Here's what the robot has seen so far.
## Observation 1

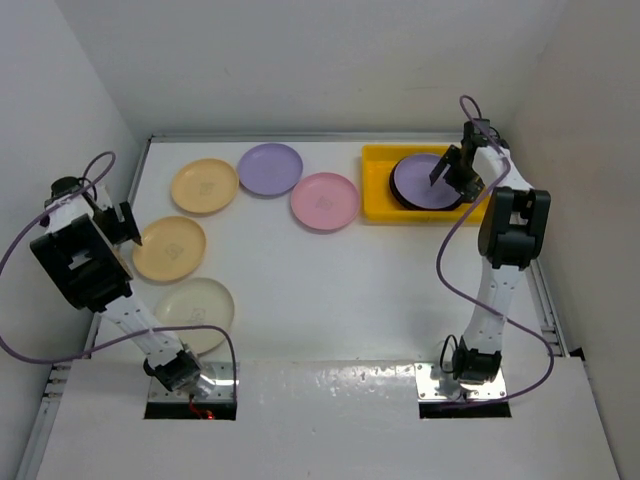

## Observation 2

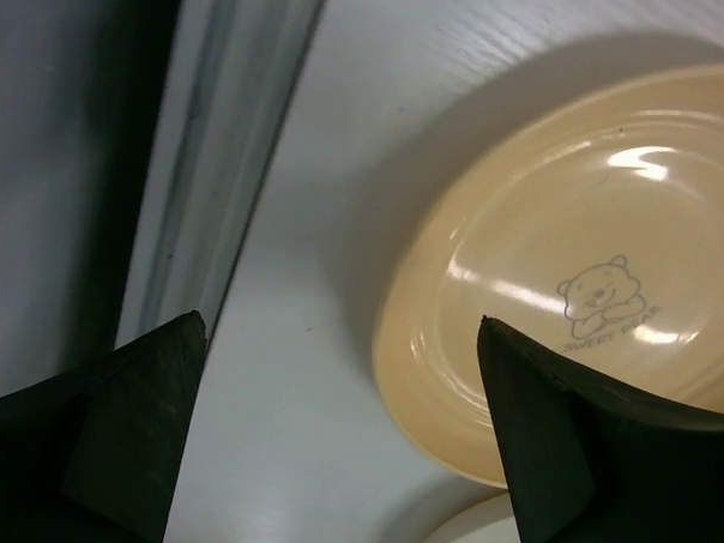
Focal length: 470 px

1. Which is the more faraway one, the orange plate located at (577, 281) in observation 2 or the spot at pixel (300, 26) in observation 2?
the orange plate located at (577, 281) in observation 2
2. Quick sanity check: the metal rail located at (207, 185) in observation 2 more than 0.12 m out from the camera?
yep
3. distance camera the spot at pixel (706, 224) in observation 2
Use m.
about 0.184 m
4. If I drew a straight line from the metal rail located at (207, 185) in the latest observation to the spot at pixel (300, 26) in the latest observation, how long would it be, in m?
about 0.066 m
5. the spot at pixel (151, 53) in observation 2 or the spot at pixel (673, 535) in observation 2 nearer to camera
the spot at pixel (673, 535) in observation 2
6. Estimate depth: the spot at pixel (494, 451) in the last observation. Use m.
about 0.251 m
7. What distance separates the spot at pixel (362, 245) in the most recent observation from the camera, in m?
about 0.184 m
